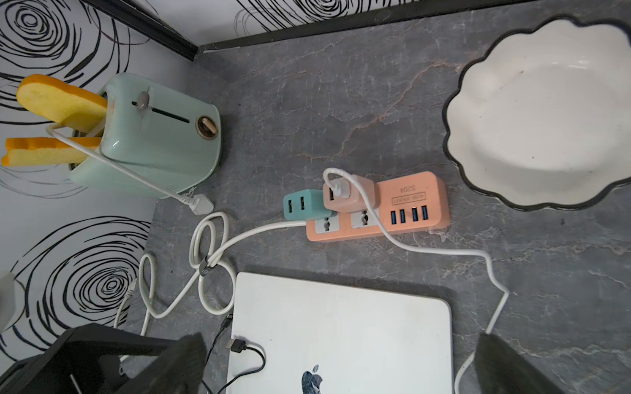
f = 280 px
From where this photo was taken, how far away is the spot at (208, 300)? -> 49.3 centimetres
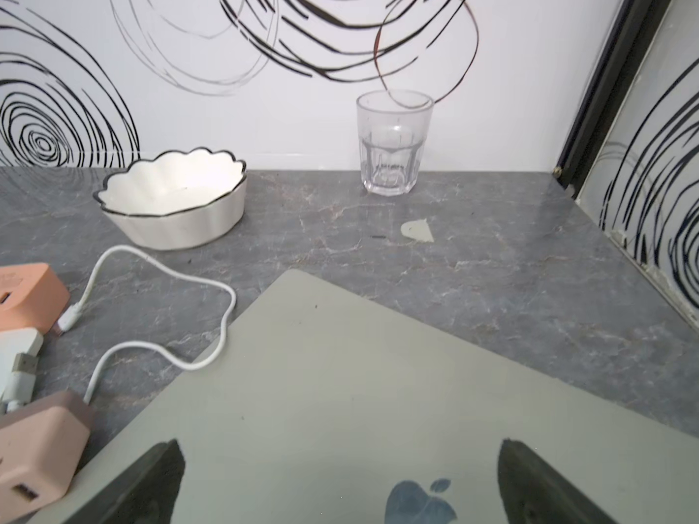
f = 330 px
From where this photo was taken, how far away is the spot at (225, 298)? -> 26.8 centimetres
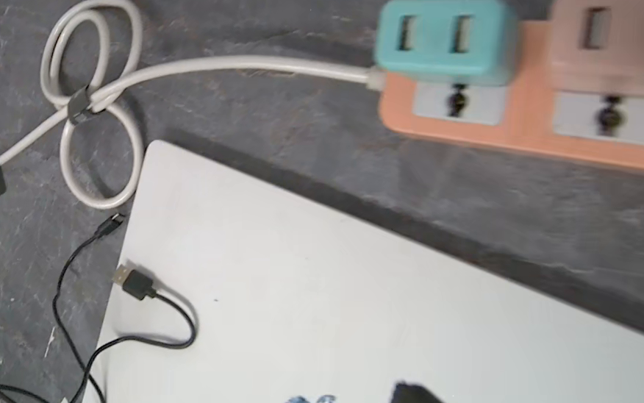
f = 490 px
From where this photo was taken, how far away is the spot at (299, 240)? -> 28.3 centimetres
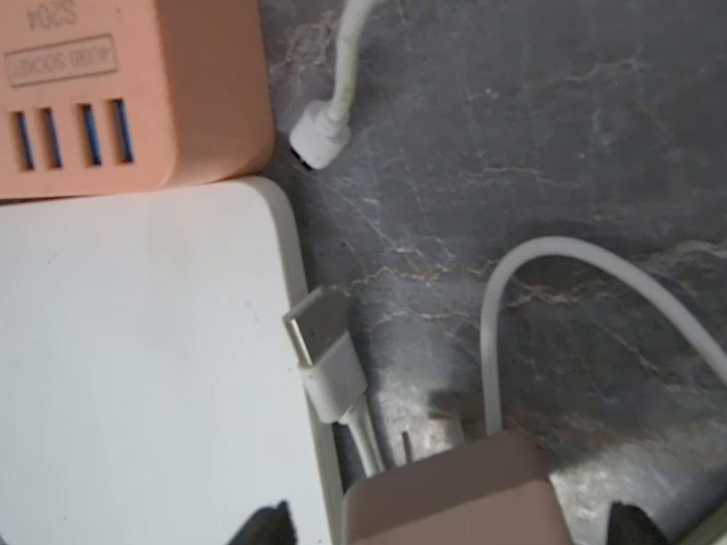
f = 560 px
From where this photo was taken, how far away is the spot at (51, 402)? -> 19.1 centimetres
